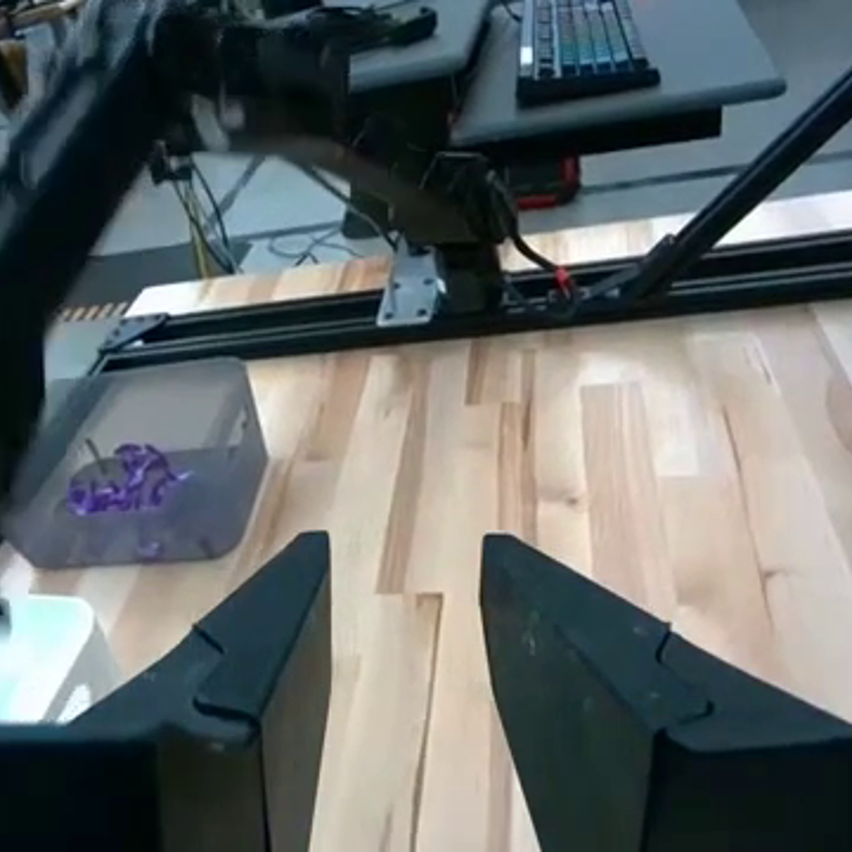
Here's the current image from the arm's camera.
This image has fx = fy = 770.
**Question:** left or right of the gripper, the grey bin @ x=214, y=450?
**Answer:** Should be left.

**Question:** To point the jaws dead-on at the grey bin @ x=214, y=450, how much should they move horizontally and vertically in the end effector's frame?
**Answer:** Shift 9.2 cm to the left and 12.7 cm down.

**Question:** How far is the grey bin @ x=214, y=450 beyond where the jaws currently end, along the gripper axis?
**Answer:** About 37.0 cm along the axis.

